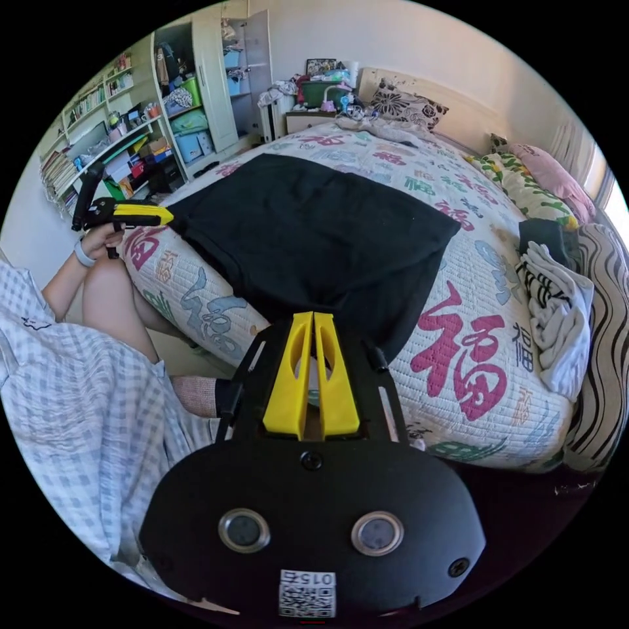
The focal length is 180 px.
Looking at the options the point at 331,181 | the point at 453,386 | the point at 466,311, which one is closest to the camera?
the point at 453,386

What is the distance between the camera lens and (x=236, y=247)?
0.935ft

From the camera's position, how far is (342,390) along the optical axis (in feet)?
0.23

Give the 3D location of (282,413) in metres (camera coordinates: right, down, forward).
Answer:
(-0.013, 0.035, 0.063)

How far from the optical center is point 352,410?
63 mm

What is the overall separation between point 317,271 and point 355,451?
0.24 m

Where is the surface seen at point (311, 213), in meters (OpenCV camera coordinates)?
(-0.008, -0.205, 0.322)

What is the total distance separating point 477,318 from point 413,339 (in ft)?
0.49

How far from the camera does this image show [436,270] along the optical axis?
0.911ft

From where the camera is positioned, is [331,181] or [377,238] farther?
[331,181]

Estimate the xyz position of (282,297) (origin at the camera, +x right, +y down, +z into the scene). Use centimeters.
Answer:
(-4.6, -3.0, 24.4)

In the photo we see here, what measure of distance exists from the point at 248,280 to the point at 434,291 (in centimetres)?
29.8

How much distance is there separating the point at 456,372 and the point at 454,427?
0.293 ft

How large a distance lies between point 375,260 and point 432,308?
0.12 metres

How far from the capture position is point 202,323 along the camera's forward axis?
312 millimetres

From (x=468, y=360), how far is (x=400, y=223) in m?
0.27

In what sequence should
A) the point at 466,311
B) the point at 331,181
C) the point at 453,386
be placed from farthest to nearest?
the point at 331,181 → the point at 466,311 → the point at 453,386

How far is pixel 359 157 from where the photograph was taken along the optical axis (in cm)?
50.4

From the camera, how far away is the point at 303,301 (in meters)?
0.24

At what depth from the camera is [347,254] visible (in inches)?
10.73

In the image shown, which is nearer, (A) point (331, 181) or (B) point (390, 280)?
(B) point (390, 280)

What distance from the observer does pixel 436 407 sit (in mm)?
209
